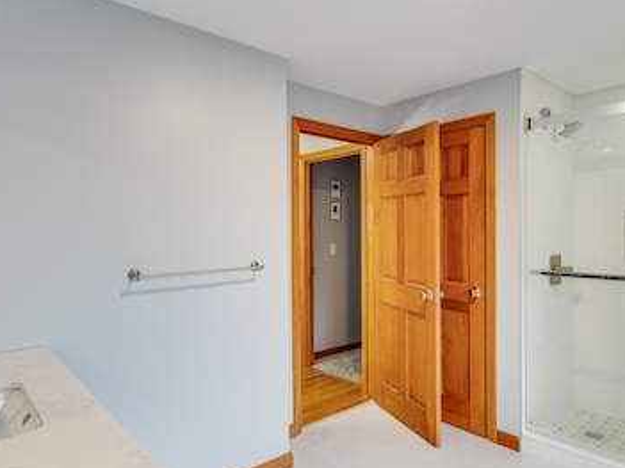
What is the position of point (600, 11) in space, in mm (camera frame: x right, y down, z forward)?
(1249, -961, 1923)

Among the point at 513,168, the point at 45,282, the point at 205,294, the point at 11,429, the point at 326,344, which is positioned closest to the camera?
the point at 11,429

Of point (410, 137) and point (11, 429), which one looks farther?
point (410, 137)

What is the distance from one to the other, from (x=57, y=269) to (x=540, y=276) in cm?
258

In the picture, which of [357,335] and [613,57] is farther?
[357,335]

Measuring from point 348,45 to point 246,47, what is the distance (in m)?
0.51

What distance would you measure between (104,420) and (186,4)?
5.28 feet

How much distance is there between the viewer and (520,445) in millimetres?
2633

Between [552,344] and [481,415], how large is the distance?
66 centimetres

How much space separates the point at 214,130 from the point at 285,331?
1.12 m

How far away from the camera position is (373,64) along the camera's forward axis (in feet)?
8.35

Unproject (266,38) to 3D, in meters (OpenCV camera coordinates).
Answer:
(-0.22, -0.95, 2.20)

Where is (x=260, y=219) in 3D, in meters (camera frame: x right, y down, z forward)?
(-0.26, -0.08, 2.37)

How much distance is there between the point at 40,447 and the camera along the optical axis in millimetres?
953

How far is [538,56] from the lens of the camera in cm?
243

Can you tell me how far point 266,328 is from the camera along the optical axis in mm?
2407

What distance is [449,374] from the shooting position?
3016mm

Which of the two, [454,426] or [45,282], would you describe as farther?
[454,426]

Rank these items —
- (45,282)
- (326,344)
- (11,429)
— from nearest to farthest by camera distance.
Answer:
(11,429)
(45,282)
(326,344)

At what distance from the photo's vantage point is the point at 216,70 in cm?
217

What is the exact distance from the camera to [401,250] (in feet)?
10.0

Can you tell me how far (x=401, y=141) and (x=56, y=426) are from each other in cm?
253

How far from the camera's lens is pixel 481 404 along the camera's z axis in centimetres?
282
